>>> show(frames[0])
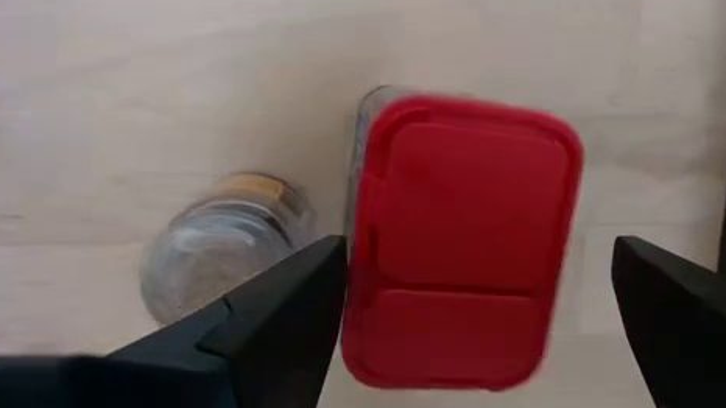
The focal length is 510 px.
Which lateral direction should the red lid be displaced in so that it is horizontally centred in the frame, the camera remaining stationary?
left
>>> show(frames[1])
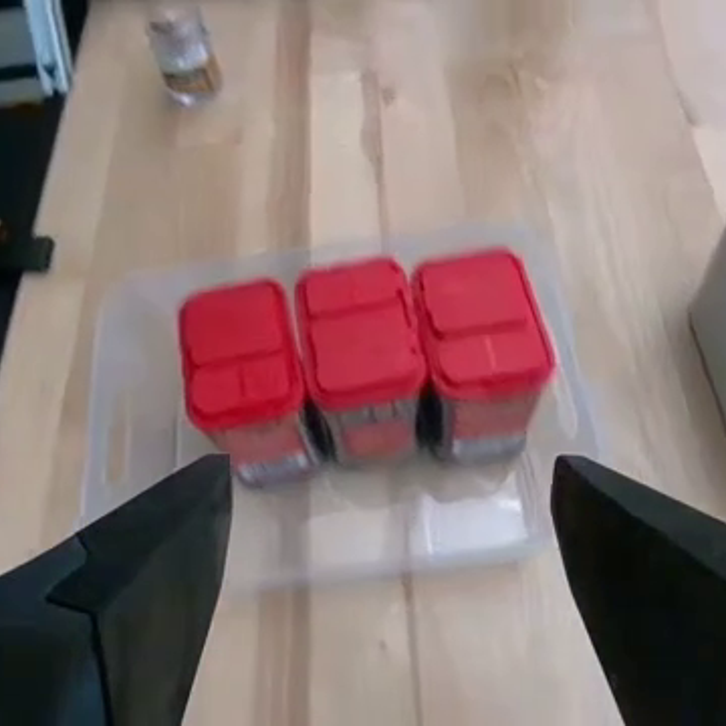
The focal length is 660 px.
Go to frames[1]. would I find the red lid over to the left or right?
left
